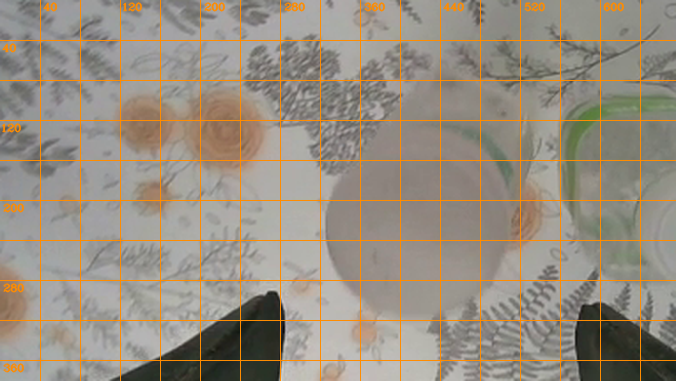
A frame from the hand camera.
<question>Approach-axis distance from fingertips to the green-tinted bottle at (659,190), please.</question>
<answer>47mm or so.</answer>
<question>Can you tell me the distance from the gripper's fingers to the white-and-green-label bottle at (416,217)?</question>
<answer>Roughly 20mm.</answer>
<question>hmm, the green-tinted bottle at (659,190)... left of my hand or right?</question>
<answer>Right, I think.</answer>
